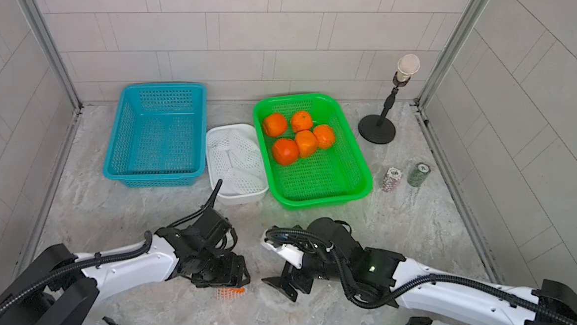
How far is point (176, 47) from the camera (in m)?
1.10
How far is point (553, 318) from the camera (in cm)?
41.8
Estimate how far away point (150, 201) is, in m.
0.98
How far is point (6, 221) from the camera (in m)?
0.89
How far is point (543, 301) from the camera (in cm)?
45.3
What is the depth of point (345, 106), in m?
1.22
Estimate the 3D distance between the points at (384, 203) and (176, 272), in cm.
61.9
